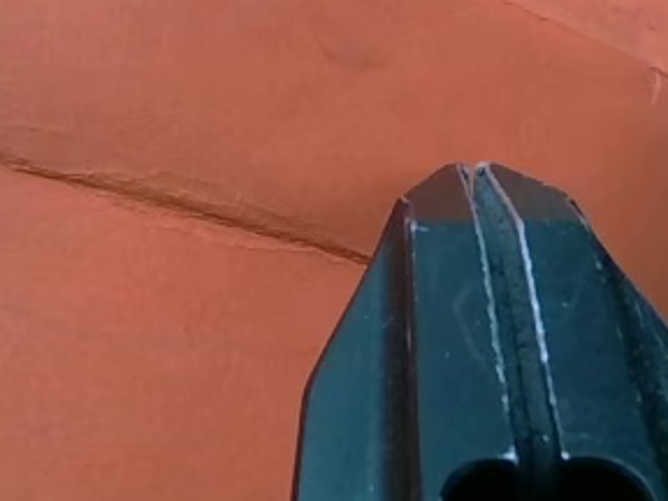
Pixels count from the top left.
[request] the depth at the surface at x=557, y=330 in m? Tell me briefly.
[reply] Approximately 0.061 m.
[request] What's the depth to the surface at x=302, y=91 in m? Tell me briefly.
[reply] 0.113 m from the camera.
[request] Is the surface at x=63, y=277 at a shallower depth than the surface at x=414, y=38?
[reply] yes
